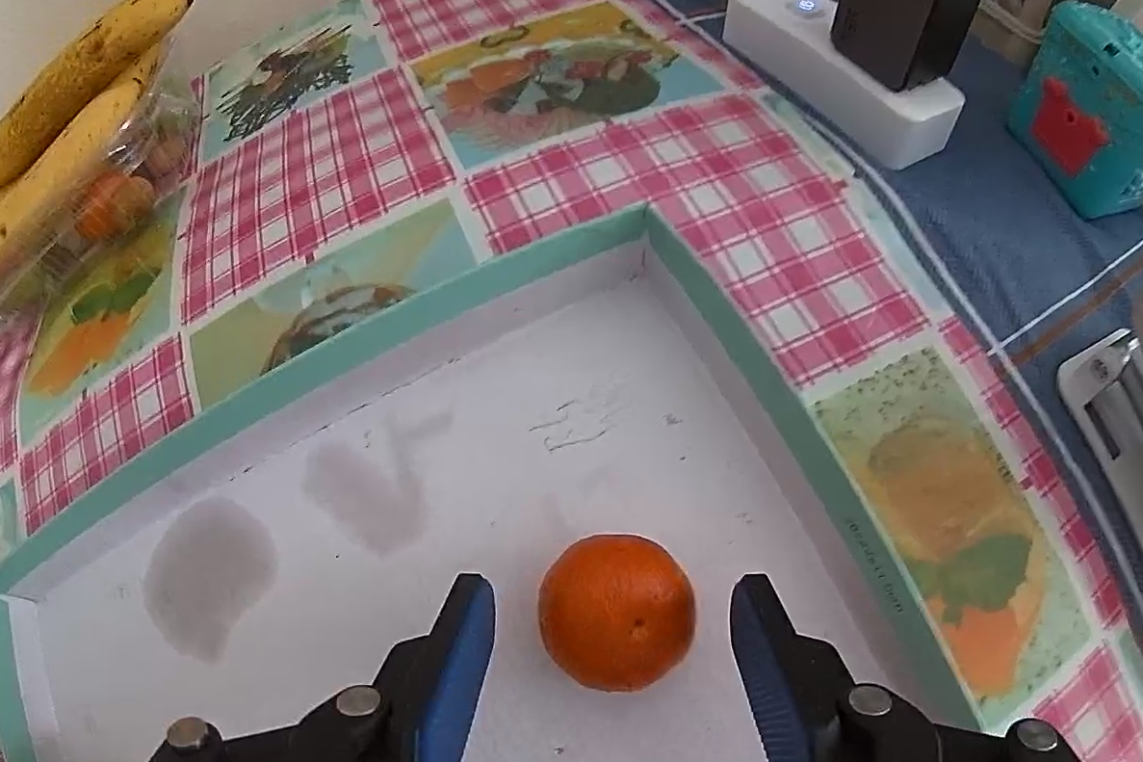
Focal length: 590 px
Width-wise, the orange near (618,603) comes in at 34 mm.
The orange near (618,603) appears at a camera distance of 118 mm.
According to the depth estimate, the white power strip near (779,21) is 200 mm from the camera.
